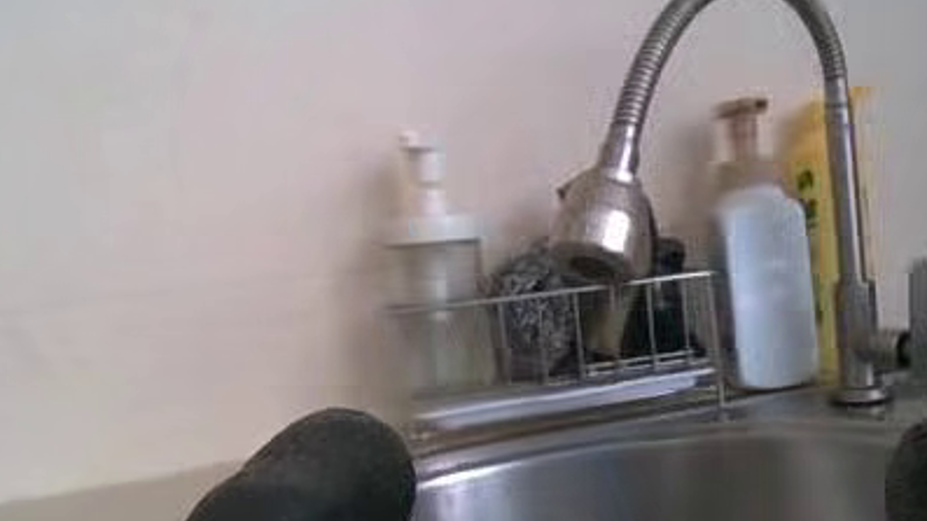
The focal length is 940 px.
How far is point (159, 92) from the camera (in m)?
0.555
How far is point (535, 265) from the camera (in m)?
0.558
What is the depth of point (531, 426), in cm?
55.2
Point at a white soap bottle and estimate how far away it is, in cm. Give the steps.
Pixel: (760, 244)
Endpoints: (744, 102), (776, 387)
Span in pixels = √((776 − 744)² + (387 − 102)²) = 287 px
Real span ≈ 18.3 cm
Distance = focal length × real span ÷ span in pixels = 940 × 18.3 ÷ 287 = 59.9 cm
